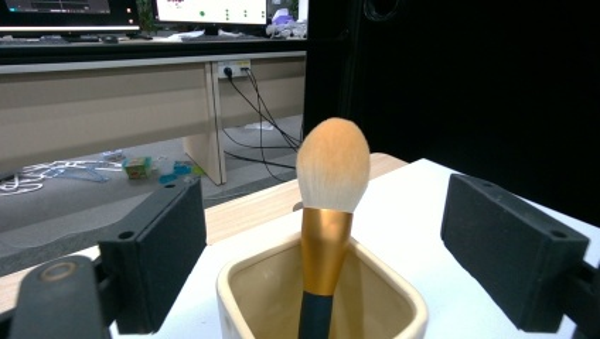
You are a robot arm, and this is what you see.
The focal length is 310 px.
**Question:** For my depth test, please say which of the brush at (x=333, y=165) and the point at (x=238, y=136) is the farther object.
A) the brush at (x=333, y=165)
B) the point at (x=238, y=136)
**Answer:** B) the point at (x=238, y=136)

**Question:** Estimate depth: the cup at (x=395, y=297).
A) 154 millimetres
B) 74 millimetres
**Answer:** A) 154 millimetres

**Question:** Say whether the point at (x=275, y=164) sits closer to the lens than the point at (x=435, y=65) does.
A) No
B) Yes
**Answer:** A) No

**Question:** how far between the cup at (x=395, y=297) and the brush at (x=333, y=165)
A) 74 millimetres
B) 44 millimetres
**Answer:** A) 74 millimetres

**Question:** So how far away from us is the point at (x=231, y=308) in this picture?
A) 135 millimetres
B) 81 millimetres
**Answer:** A) 135 millimetres

**Question:** Where along the depth axis is the point at (x=21, y=185), counting from the camera?
A) 3431 millimetres
B) 835 millimetres
C) 1693 millimetres
D) 6953 millimetres
**Answer:** C) 1693 millimetres

**Question:** Camera-wise, the point at (x=494, y=158) or the point at (x=341, y=236), which is closer?
A) the point at (x=494, y=158)
B) the point at (x=341, y=236)
**Answer:** B) the point at (x=341, y=236)

